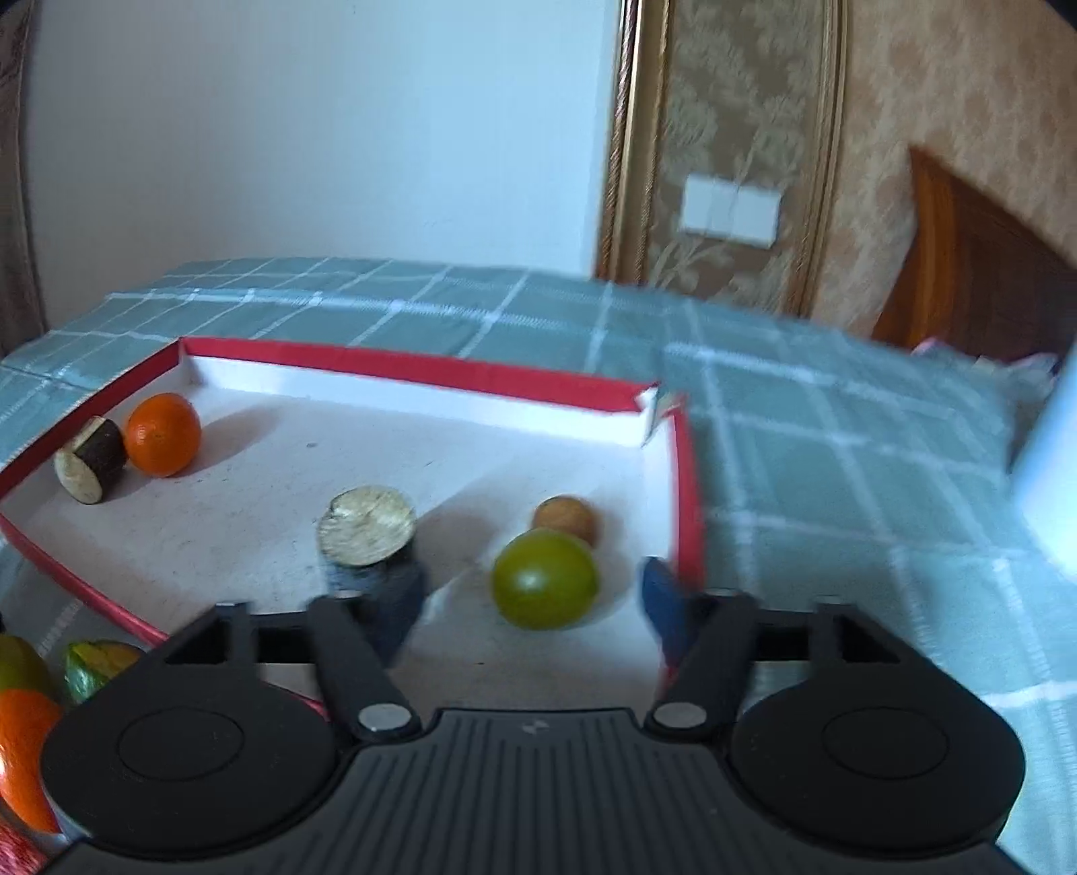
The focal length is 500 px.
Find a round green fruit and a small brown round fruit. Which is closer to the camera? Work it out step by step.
Round green fruit: at (544, 575), depth ≈ 14.6 cm
Small brown round fruit: at (570, 515), depth ≈ 18.0 cm
Comparison: 14.6 < 18.0
Closer to the camera: round green fruit
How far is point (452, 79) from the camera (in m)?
0.636
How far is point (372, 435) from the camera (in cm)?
25.1
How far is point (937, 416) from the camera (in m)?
0.352
